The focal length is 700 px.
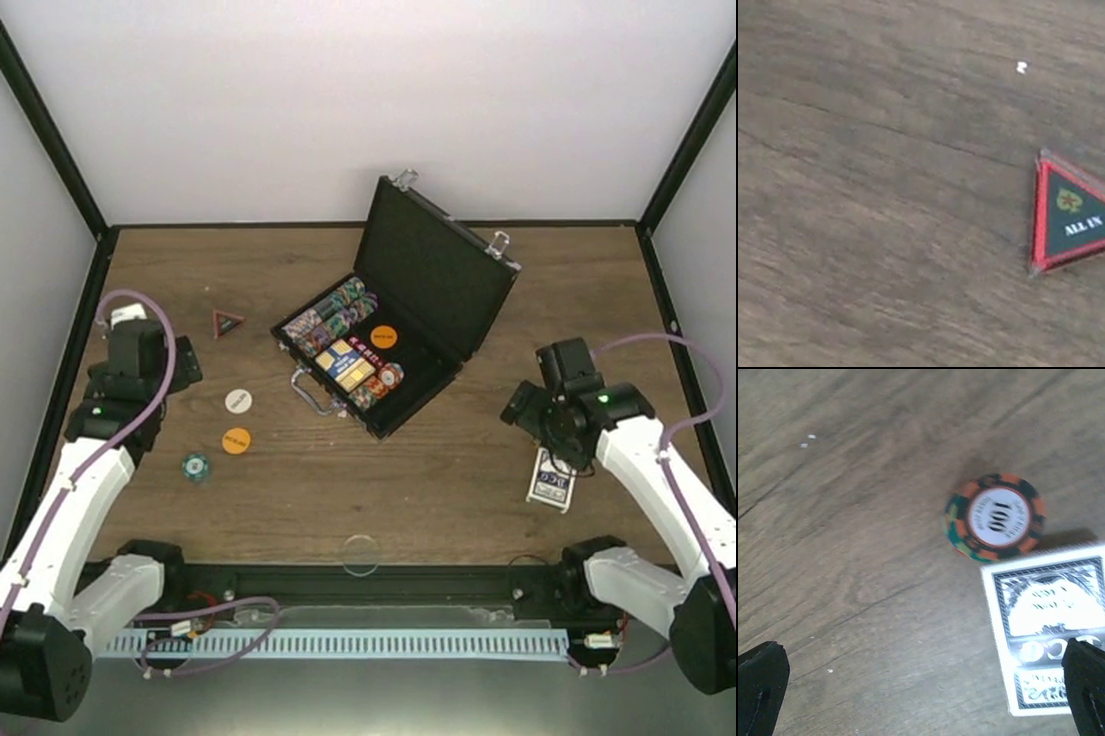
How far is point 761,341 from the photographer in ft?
0.969

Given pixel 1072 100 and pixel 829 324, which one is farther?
pixel 1072 100

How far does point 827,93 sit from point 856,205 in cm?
7.3

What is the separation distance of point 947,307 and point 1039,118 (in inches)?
4.82

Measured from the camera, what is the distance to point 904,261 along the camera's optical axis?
326 millimetres

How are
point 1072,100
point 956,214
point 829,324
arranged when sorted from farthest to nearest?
point 1072,100, point 956,214, point 829,324

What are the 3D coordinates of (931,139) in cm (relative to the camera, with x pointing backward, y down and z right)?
(-36.8, -2.2, 0.4)

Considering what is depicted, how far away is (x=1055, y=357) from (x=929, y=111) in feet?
0.473

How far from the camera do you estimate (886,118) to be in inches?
14.69

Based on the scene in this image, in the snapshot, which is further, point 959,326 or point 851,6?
point 851,6

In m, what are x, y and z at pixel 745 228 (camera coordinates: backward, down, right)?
(-0.326, 0.022, -0.084)

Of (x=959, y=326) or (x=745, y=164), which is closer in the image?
(x=959, y=326)

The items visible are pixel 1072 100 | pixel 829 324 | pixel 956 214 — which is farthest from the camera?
pixel 1072 100

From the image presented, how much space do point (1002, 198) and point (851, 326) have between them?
101 millimetres

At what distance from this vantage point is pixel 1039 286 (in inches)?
12.88

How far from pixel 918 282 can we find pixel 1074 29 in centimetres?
18.8

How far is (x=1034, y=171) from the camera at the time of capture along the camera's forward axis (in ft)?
1.192

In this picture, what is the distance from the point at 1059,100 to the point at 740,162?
6.79 inches

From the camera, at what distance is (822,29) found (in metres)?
0.405

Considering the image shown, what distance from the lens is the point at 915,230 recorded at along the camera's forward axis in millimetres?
336

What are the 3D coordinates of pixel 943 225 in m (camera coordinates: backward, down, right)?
(-0.340, 0.021, 0.010)

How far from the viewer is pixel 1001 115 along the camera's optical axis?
1.254ft

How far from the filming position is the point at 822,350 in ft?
0.973
